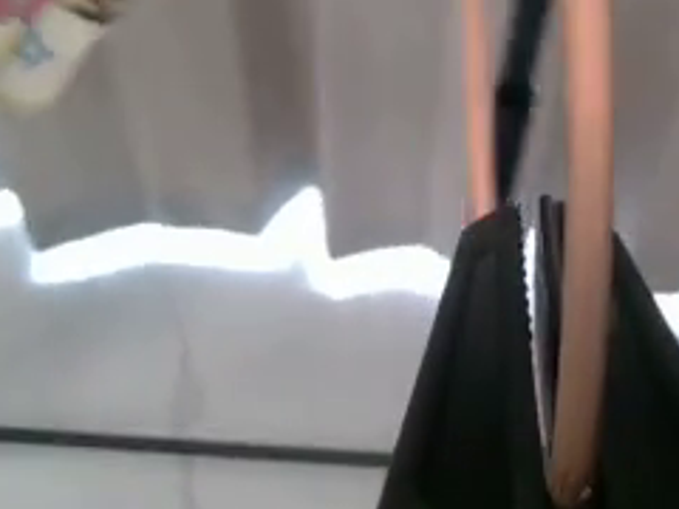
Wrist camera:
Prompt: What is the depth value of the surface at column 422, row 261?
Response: 129.1 centimetres

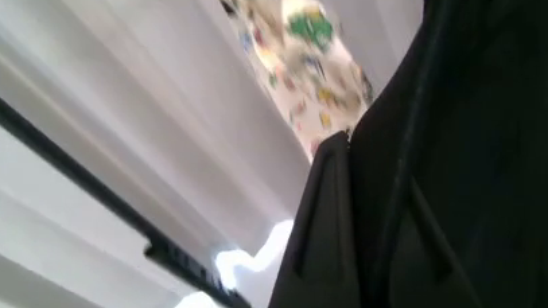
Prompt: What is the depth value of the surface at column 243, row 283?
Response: 143.4 centimetres

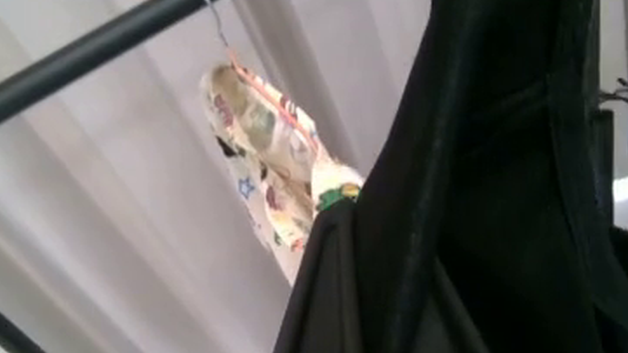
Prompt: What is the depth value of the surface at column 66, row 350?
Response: 110.3 centimetres

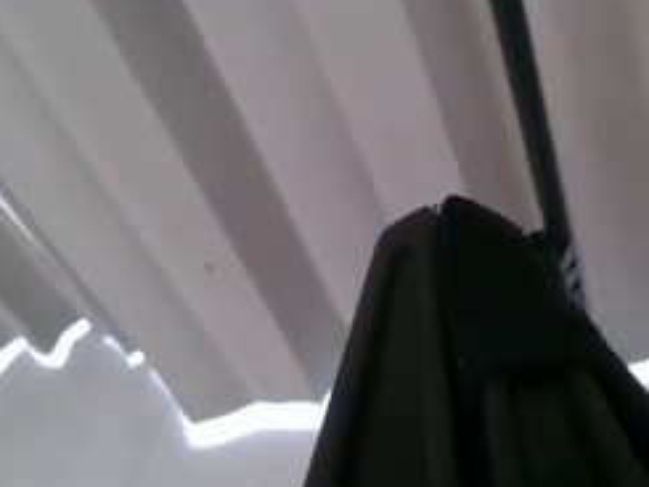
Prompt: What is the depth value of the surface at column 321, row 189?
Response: 134.9 centimetres

